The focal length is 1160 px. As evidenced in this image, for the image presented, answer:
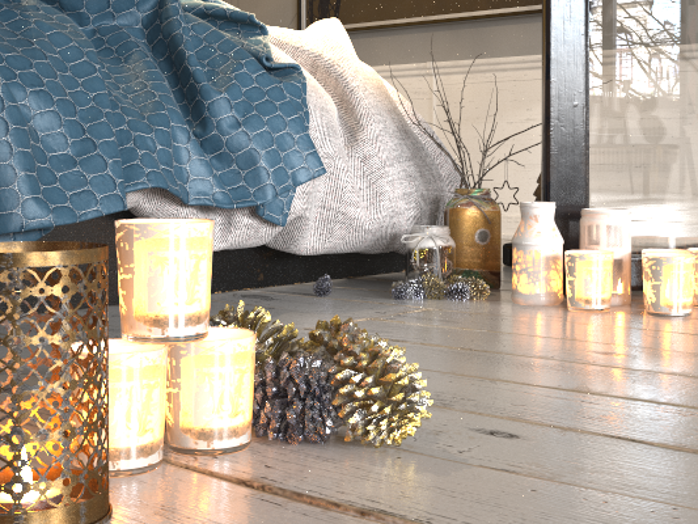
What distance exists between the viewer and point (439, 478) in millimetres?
905

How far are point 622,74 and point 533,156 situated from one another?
1639 millimetres

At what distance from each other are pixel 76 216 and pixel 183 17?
0.54 metres

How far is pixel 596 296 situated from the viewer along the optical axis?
189 cm

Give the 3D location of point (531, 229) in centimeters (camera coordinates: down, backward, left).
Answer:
(-6, -199, -31)

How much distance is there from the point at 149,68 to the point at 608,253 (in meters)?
0.84

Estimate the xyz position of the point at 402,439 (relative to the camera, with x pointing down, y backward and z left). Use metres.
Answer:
(0.16, -1.04, -0.05)

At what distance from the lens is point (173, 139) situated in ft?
6.28

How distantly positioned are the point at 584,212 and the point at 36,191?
915 millimetres

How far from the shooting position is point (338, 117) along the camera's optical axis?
2344 mm

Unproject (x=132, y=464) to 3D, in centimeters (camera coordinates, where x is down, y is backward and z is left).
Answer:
(16, -91, 17)

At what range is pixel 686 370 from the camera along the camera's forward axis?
1.37 m

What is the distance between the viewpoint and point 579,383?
129 centimetres

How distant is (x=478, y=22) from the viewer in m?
3.84

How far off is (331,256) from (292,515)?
62.2 inches

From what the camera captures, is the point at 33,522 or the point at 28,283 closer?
the point at 33,522

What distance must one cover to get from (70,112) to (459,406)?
0.88 m

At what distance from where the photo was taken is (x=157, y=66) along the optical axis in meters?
2.03

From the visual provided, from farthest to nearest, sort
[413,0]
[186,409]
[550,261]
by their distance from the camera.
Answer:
[413,0] > [550,261] > [186,409]

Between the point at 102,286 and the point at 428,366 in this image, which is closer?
the point at 102,286

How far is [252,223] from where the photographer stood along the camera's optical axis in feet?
6.74

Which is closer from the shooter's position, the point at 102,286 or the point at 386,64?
the point at 102,286

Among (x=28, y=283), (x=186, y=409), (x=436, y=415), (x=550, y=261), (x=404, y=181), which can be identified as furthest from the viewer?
(x=404, y=181)
